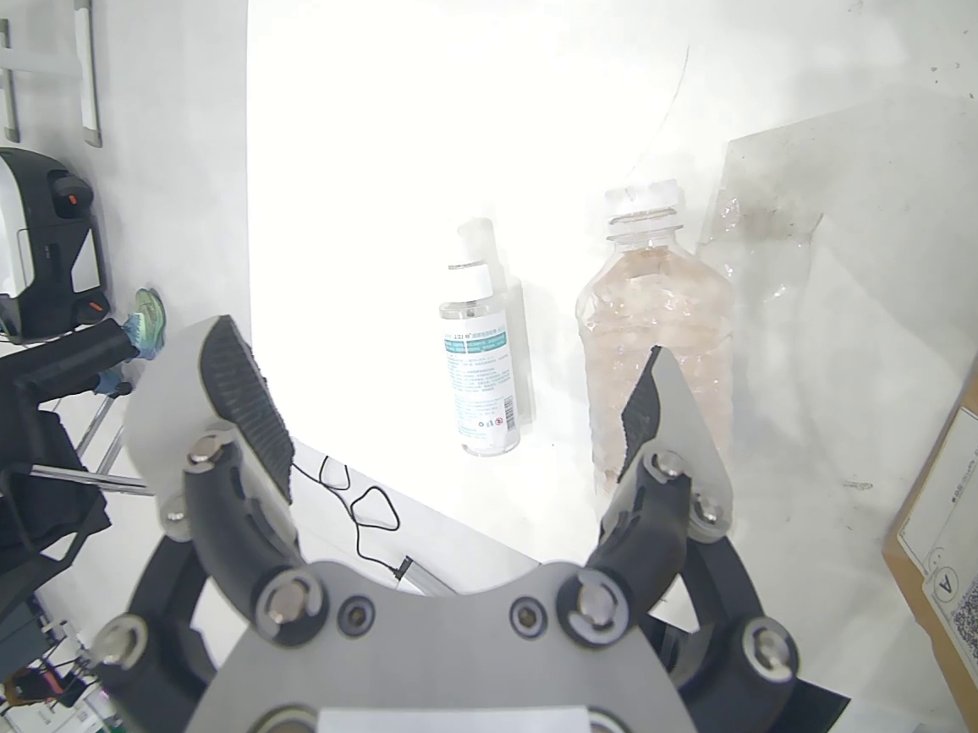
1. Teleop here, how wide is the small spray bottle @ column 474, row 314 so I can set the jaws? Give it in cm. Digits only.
3.6
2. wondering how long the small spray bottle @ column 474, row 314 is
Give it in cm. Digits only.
13.1
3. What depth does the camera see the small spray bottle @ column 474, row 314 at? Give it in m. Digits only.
0.230
